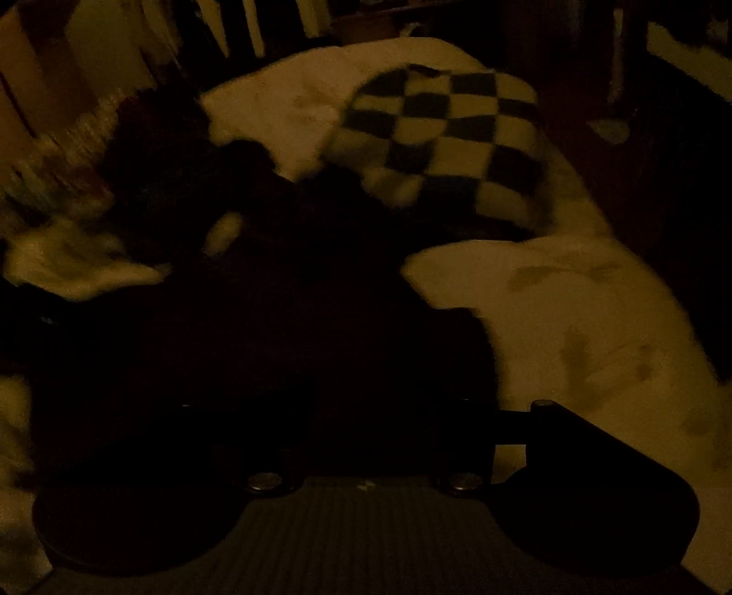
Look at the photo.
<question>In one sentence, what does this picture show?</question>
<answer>It shows a dark view over a gripper towards what looks like a bed with soft items on it.</answer>
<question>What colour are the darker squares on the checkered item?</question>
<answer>Black or very dark</answer>
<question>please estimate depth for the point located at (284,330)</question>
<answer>286 mm</answer>
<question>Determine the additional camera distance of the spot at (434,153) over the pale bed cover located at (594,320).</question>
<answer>135 mm</answer>
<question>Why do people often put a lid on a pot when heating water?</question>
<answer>A lid keeps heat in, so the water boils faster.</answer>
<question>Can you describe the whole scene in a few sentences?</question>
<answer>A dimly lit room shows a pale, puffy bed cover with a checkered item resting on it. A large dark mass covers much of the left and middle, with other rumpled things beside it. Parts of the gripper are visible along the bottom edge.</answer>
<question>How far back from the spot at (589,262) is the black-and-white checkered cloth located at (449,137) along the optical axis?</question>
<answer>102 mm</answer>
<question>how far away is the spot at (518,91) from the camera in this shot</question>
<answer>311 mm</answer>
